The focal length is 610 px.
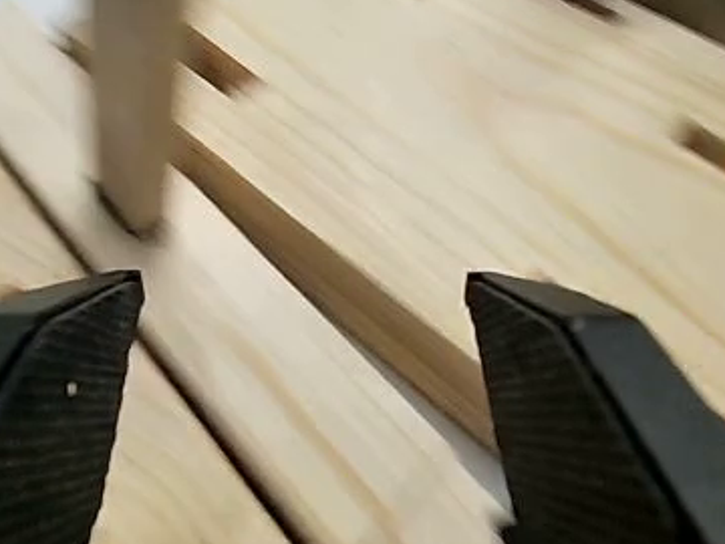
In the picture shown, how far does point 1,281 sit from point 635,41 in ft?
0.718

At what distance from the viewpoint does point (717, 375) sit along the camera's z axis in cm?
14.9

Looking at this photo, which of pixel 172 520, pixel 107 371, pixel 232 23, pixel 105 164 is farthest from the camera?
pixel 232 23

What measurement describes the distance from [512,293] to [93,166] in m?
0.112

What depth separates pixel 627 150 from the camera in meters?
0.191

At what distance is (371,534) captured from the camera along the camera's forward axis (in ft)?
0.385

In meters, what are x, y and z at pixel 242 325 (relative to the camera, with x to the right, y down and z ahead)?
(-0.028, 0.012, 0.138)

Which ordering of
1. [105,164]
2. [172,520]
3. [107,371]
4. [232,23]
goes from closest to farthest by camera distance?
[107,371], [172,520], [105,164], [232,23]

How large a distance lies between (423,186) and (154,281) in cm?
7.6

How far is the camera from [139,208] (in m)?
0.143

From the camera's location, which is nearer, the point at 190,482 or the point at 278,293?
the point at 190,482

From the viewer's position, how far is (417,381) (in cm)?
15.5

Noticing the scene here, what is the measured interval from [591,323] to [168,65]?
90 mm

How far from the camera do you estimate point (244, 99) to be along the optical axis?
0.176 m

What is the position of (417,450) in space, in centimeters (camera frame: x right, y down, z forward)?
(1.1, 3.7, 12.9)

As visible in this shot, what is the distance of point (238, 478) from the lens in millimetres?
119

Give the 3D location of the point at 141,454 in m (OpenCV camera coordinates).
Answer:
(-0.044, 0.036, 0.119)

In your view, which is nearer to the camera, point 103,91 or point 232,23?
point 103,91

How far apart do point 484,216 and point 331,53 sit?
0.246 feet

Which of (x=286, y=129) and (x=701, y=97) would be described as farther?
(x=701, y=97)

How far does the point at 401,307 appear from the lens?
5.75 inches

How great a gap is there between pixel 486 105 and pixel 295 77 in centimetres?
6.0

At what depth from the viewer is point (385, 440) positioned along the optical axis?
12.9 cm
